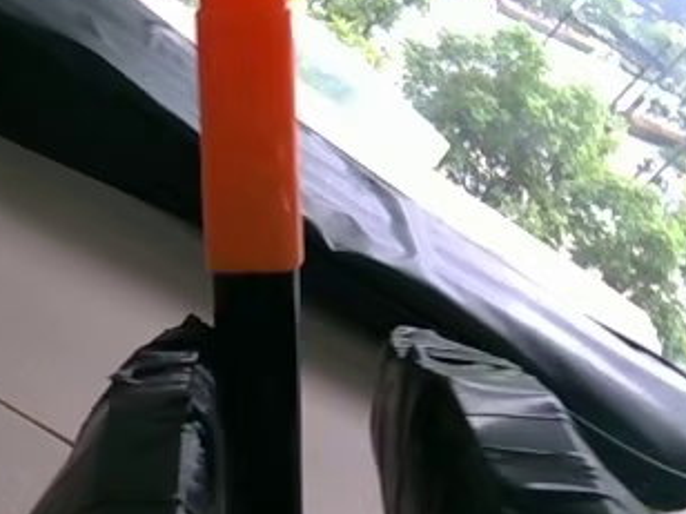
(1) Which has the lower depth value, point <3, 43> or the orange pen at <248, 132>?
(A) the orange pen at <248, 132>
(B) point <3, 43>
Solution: A
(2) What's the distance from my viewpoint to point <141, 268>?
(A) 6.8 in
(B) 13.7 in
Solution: B
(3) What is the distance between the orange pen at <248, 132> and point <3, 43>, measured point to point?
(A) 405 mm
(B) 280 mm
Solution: B
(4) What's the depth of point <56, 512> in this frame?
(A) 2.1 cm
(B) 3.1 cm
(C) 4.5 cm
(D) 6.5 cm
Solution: D
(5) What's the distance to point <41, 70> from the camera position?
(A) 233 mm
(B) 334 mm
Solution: B
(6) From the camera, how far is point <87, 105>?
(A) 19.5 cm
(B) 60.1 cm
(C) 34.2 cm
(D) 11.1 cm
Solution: C
